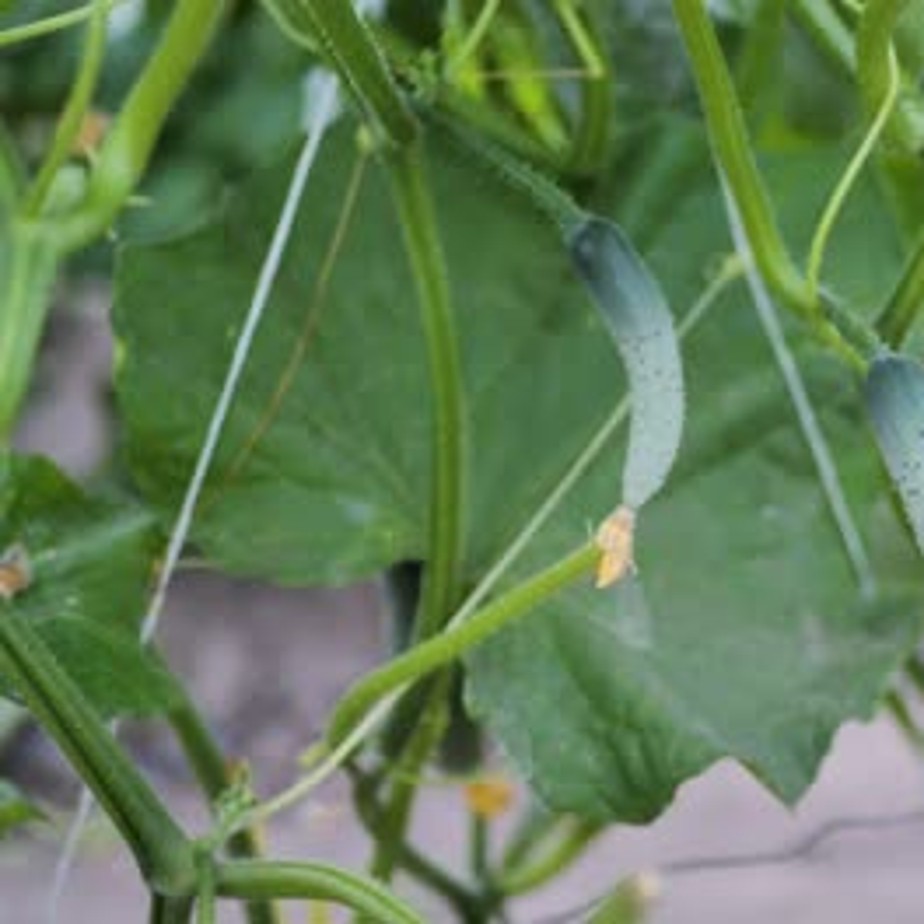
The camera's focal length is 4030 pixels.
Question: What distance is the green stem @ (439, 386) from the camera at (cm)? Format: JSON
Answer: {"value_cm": 98.4}

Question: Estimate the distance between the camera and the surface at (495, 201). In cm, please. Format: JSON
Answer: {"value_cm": 105.4}

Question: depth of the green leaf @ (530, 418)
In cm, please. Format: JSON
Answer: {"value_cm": 106.0}

